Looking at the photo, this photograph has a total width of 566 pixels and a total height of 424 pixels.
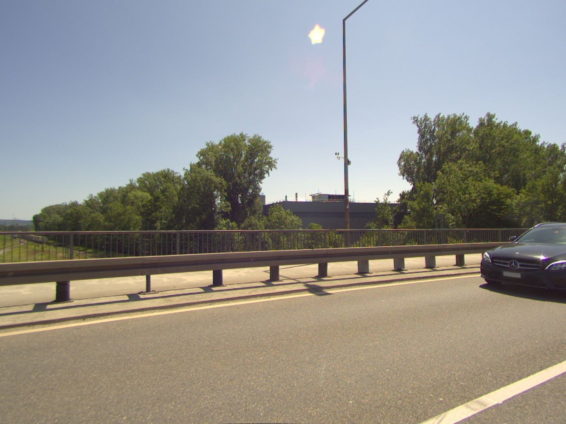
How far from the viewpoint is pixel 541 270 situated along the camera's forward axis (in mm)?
7350

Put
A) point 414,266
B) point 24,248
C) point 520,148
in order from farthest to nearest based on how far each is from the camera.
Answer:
point 520,148, point 414,266, point 24,248

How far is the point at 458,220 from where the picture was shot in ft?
174

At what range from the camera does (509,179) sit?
66.4m

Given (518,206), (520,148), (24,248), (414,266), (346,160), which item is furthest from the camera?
(520,148)

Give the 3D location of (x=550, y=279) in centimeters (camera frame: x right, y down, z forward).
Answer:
(531, 129, 724)

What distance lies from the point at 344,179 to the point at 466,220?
177 feet

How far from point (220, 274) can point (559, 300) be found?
22.0ft

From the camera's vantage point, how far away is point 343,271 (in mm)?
8749

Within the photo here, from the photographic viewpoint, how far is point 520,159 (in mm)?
71157

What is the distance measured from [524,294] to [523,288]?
2.22 ft

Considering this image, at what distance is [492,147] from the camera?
74.0m

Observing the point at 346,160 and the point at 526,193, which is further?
the point at 526,193

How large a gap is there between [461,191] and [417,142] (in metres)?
30.7

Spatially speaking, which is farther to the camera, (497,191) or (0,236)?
(497,191)

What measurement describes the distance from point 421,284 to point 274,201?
6123cm

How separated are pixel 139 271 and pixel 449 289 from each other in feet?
20.2

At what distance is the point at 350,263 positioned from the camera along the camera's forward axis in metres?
10.4

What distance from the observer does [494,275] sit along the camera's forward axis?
844cm

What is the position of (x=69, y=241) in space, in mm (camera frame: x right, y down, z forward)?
(-4811, 641, 7597)

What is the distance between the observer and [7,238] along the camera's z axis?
700cm

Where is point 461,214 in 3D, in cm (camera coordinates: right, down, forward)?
(2849, 36, 5748)

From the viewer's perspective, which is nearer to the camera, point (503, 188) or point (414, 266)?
point (414, 266)
